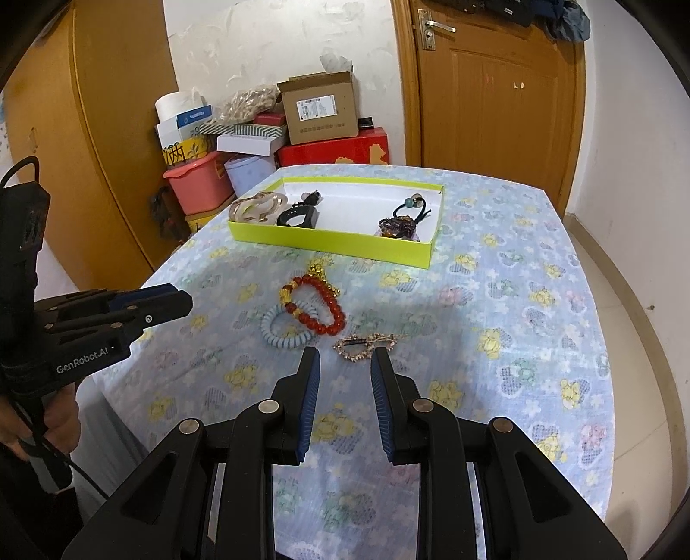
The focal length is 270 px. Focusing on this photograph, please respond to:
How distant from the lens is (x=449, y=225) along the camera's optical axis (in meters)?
0.325

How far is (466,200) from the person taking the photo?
14.50 inches

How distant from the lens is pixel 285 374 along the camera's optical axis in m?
0.204

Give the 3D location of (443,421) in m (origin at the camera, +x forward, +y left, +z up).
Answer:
(0.067, -0.029, -0.039)

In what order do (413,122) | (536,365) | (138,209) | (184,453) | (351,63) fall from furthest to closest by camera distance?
(413,122) > (138,209) > (351,63) > (536,365) > (184,453)

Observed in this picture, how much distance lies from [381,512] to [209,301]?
26.8 cm

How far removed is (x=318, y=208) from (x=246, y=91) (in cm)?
65.3

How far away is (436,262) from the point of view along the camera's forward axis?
0.276 m

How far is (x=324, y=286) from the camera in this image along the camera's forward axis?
264mm

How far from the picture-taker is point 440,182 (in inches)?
16.68

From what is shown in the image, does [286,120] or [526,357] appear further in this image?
[286,120]

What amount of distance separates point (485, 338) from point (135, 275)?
0.997 m

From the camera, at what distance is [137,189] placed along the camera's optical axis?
0.678 m

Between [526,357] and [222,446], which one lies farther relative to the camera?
[526,357]

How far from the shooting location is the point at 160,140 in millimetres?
703

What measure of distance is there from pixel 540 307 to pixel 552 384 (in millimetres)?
84

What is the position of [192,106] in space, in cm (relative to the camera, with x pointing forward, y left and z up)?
(73.4, 59.3, 72.2)
